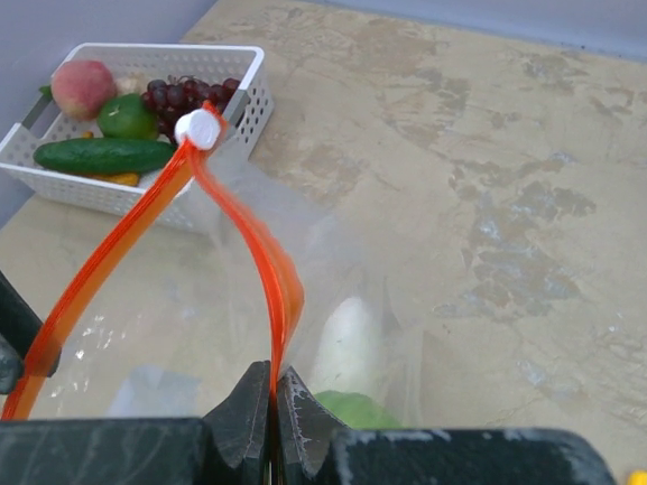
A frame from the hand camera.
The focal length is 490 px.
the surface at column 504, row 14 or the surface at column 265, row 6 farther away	The surface at column 265, row 6
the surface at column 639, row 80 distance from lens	50.3 cm
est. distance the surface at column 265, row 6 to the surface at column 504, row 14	33.6 cm
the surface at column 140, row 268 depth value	51.8 cm
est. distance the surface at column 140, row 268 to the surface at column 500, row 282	36.2 cm
